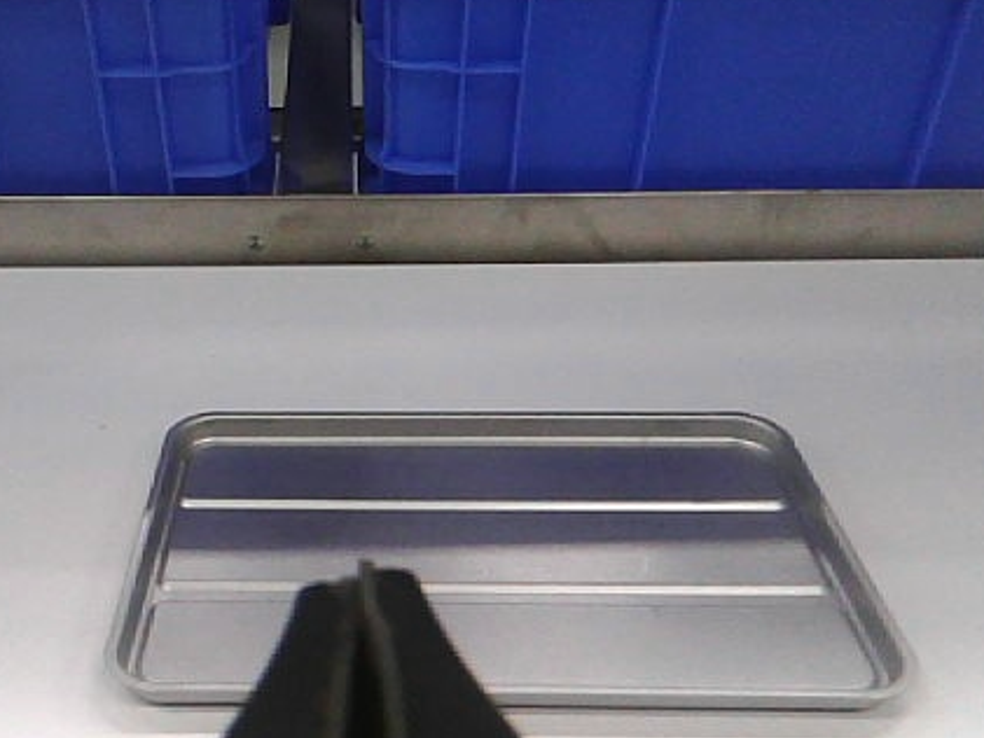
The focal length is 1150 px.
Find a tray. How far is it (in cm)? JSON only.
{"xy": [608, 561], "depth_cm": 38.9}
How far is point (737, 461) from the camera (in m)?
0.437
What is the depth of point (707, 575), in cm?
38.3
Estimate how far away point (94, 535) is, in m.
0.410
